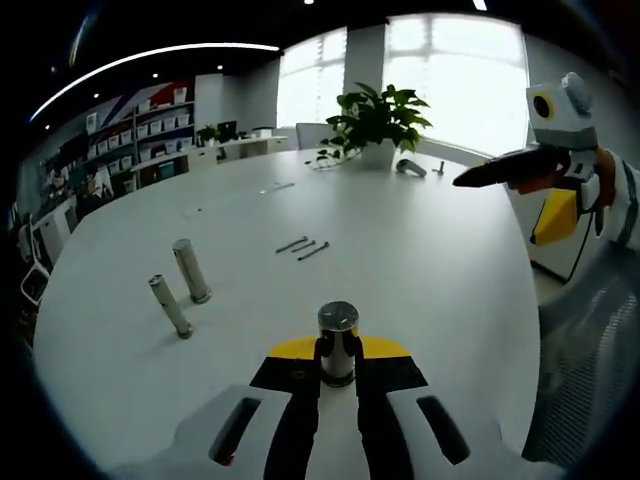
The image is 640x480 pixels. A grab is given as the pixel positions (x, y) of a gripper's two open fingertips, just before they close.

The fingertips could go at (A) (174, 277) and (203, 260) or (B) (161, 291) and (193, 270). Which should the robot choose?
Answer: A

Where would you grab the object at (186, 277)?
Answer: [[176, 271], [204, 270]]

